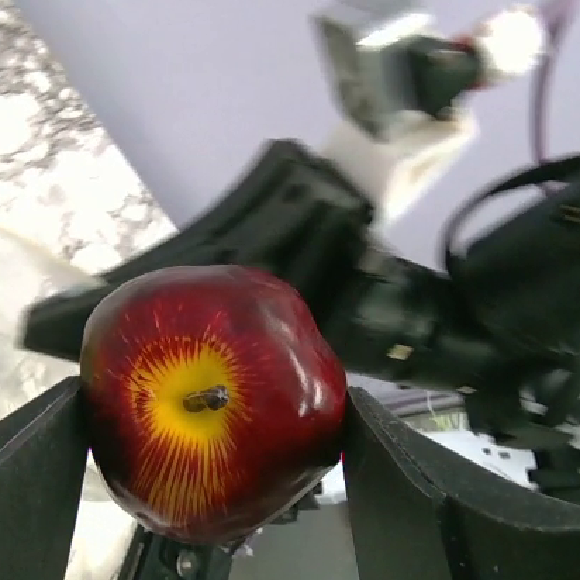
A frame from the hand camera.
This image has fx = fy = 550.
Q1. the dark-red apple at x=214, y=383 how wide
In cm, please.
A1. 5.7 cm

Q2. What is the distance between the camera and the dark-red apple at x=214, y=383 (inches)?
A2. 4.6 in

